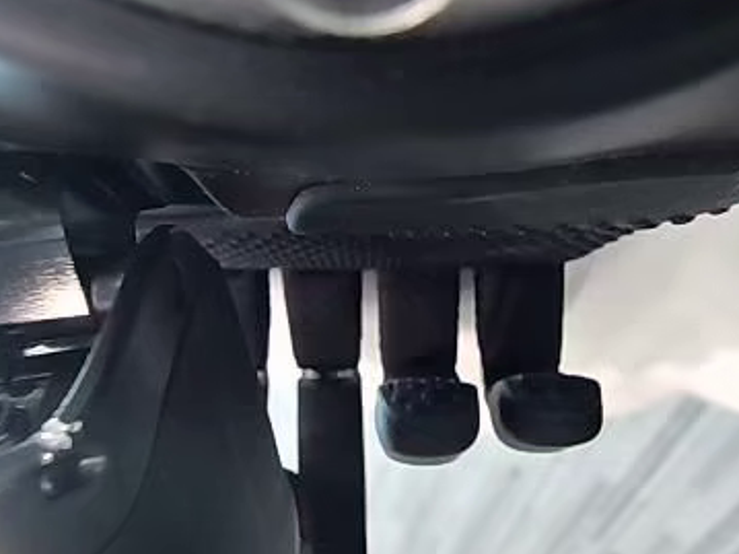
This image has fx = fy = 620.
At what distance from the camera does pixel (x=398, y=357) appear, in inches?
~5.5 inches

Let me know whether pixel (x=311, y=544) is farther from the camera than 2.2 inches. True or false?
True

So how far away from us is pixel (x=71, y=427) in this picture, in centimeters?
~4.3 centimeters

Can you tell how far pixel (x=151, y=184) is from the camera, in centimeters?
~6.2 centimeters

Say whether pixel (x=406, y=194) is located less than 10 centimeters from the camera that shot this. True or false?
True

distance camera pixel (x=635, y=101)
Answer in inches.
~2.1 inches

